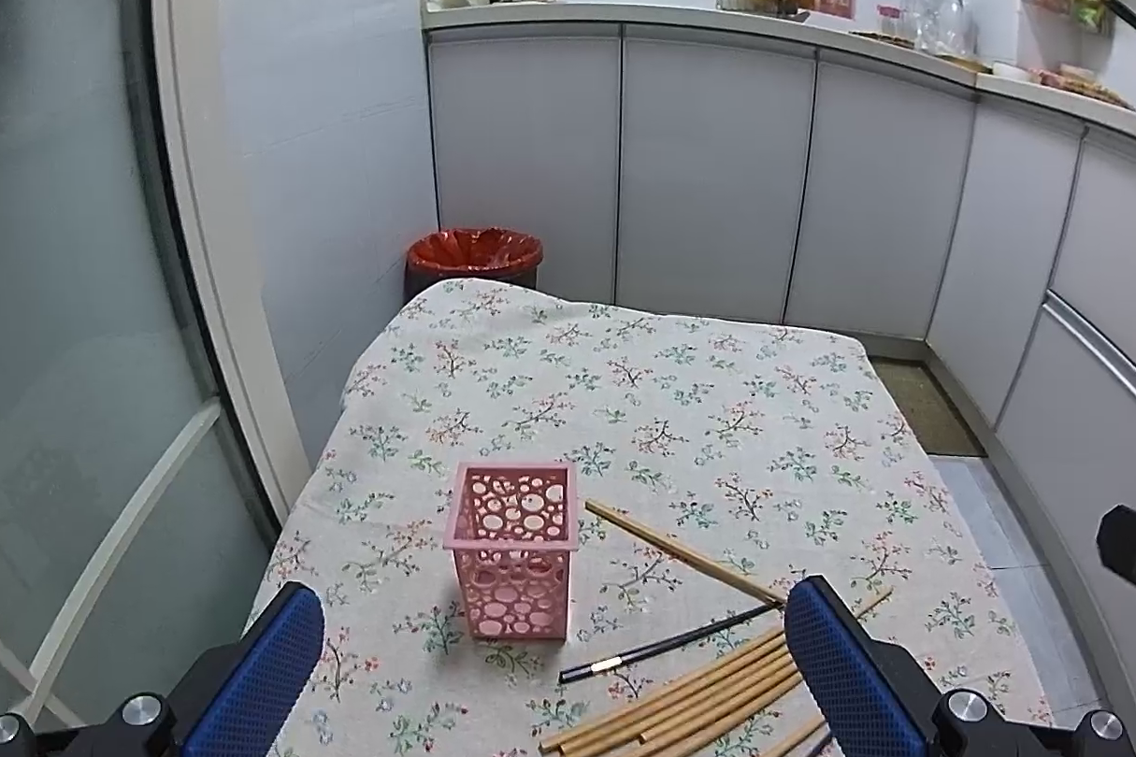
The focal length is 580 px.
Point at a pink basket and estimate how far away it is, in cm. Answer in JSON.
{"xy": [510, 579], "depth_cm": 34.0}
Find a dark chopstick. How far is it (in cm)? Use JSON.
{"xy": [683, 638], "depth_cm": 37.1}
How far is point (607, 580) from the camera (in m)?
0.420
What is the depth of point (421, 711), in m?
0.329
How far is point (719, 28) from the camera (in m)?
0.895
